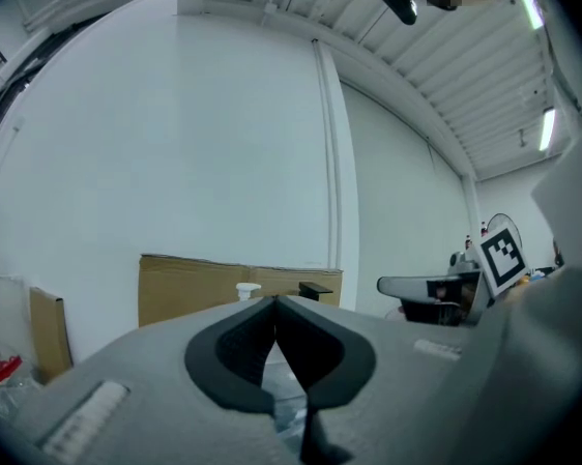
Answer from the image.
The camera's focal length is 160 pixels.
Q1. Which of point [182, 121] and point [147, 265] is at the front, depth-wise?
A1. Point [147, 265].

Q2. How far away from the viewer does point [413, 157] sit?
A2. 1317mm.

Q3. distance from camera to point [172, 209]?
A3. 375mm.

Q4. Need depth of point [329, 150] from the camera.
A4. 614mm.

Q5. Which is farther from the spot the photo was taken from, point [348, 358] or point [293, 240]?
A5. Point [293, 240].

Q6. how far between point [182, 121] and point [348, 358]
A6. 687mm.

